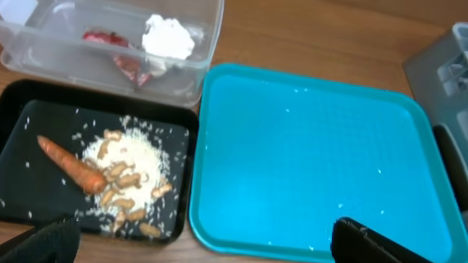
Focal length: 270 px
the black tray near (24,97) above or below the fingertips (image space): Above.
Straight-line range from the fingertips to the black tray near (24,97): 15.6 inches.
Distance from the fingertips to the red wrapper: 14.4 inches.
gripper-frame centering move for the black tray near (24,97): Left by 10.4 inches, then down by 1.9 inches.
